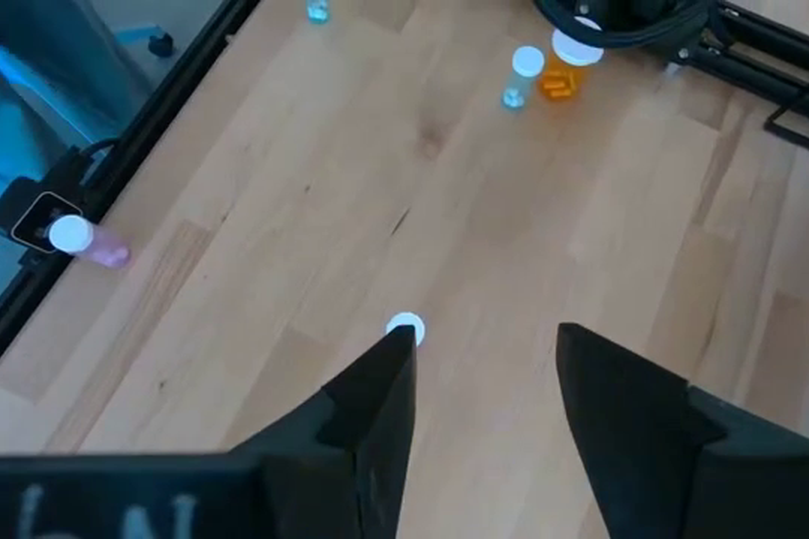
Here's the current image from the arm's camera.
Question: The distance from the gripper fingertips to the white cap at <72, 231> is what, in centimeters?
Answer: 37

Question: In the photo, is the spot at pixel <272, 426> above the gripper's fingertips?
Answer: no

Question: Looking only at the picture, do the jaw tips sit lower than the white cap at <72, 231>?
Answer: yes

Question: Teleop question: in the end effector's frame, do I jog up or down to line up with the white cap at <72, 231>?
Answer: down

